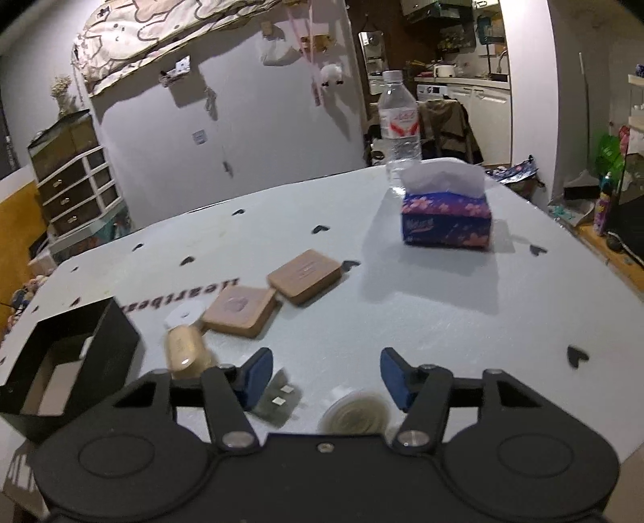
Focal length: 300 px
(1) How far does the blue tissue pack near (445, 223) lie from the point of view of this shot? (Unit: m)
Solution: 0.353
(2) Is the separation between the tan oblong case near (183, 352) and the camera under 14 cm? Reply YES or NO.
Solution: NO
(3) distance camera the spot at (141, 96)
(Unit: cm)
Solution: 90.8
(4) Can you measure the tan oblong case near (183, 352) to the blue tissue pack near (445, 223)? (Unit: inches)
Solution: 13.0
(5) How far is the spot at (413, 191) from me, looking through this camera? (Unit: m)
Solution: 0.380
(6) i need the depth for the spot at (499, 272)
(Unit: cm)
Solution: 31.5
